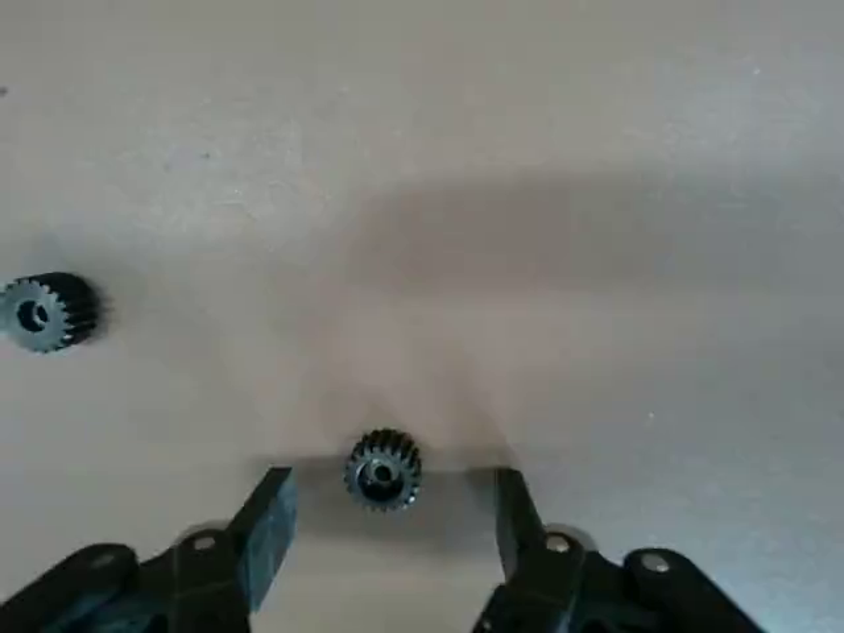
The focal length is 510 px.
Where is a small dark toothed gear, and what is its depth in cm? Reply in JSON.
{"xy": [383, 478], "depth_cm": 14.9}
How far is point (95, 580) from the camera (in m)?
0.092
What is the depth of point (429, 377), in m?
0.148
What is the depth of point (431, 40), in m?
0.128
